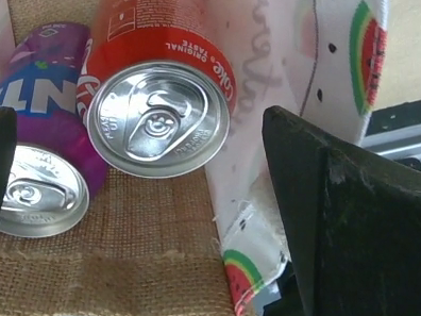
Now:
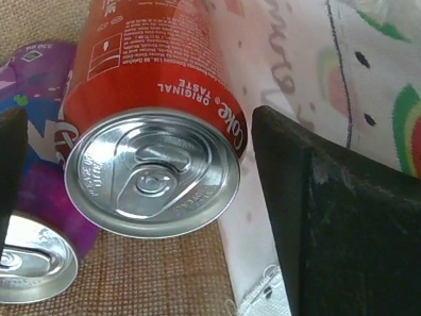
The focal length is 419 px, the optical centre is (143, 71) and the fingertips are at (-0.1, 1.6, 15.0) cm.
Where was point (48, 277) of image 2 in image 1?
[61, 213]
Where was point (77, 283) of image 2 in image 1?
[83, 225]
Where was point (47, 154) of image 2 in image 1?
[66, 105]
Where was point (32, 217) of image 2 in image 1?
[54, 155]
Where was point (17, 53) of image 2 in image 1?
[34, 31]
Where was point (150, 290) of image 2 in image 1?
[146, 233]
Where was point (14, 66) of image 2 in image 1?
[33, 40]
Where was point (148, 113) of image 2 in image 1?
[157, 64]
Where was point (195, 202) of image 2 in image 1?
[192, 146]
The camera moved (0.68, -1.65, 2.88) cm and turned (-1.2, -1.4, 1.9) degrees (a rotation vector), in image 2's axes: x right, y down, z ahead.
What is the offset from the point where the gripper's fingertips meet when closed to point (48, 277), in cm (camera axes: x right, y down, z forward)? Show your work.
In image 1: (61, 213)
Lens distortion: small
Without the rotation = (61, 213) rotated by (1.2, 1.4, -1.9) degrees = (77, 205)
Shift in y = 205 - 277 = -72 px
Pixels from centre = 205 - 71 = 134 px
Depth = (focal length * move down - pixels from centre * move ahead) / shift = (419 * (-1.65) - 134 * 2.88) / (-72) = (-691.35 - 385.92) / (-72) = -1077.27 / (-72) = 15.0 cm
Right of the camera = (x - centre x) * depth / focal length = (48 - 143) * 15.0 / 419 = -3.4 cm
Down from the camera = (y - centre y) * depth / focal length = (277 - 71) * 15.0 / 419 = 7.4 cm
Offset = (right, down, depth) - fingertips = (-3.4, 7.4, 15.0) - (-0.1, 1.6, 15.0) = (-3.3, 5.8, 0.0) cm
Is that point where the fingertips would close? no
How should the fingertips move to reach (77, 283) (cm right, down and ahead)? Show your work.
In image 1: (83, 225)
Lens distortion: small
Without the rotation = (83, 225) rotated by (1.2, 1.4, -1.9) degrees = (99, 216)
Shift in y = 216 - 283 = -67 px
Pixels from centre = 216 - 71 = 145 px
Depth = (focal length * move down - pixels from centre * move ahead) / shift = (419 * (-1.65) - 145 * 2.88) / (-67) = (-691.35 - 417.6) / (-67) = -1108.95 / (-67) = 16.6 cm
Right of the camera = (x - centre x) * depth / focal length = (77 - 143) * 16.6 / 419 = -2.6 cm
Down from the camera = (y - centre y) * depth / focal length = (283 - 71) * 16.6 / 419 = 8.4 cm
Offset = (right, down, depth) - fingertips = (-2.6, 8.4, 16.6) - (-0.1, 1.6, 15.0) = (-2.5, 6.8, 1.6) cm
Is that point where the fingertips would close? no
